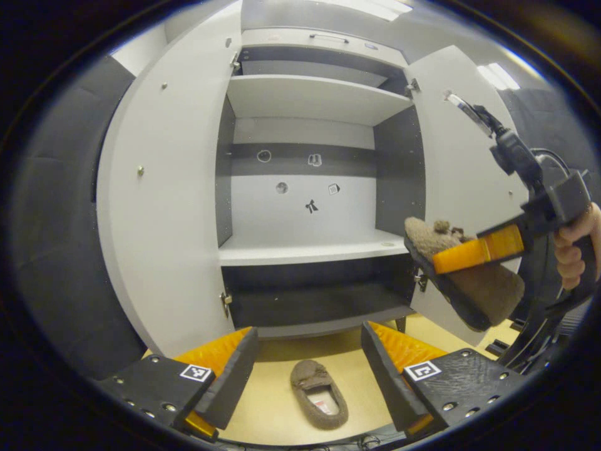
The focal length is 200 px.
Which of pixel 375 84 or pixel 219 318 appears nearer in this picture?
pixel 219 318

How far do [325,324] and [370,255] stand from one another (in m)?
0.23

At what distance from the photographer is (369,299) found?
0.54m

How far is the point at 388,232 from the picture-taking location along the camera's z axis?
56.9 cm

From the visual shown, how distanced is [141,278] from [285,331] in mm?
396

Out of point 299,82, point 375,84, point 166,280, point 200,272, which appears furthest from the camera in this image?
point 375,84

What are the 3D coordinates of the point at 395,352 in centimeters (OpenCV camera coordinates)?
(5.5, 8.4, 8.3)

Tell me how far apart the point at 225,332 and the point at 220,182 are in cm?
36.8

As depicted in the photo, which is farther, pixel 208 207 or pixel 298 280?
pixel 298 280

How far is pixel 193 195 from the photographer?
24.5 cm

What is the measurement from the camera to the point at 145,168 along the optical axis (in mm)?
124

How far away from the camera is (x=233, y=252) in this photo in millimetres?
391

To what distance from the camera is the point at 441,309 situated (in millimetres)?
344

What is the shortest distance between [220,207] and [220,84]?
1.011ft

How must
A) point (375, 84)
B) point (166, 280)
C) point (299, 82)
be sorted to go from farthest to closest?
point (375, 84) → point (299, 82) → point (166, 280)

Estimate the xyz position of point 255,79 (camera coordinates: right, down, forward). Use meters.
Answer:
(-0.105, -0.380, 0.334)

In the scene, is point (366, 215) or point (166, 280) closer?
point (166, 280)

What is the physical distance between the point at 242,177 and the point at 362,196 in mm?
376

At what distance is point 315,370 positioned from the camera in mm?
346

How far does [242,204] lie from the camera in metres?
0.56

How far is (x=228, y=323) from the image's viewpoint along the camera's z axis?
358 millimetres

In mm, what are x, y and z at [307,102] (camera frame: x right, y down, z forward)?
(16, -383, 452)

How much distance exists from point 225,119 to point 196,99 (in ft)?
0.80
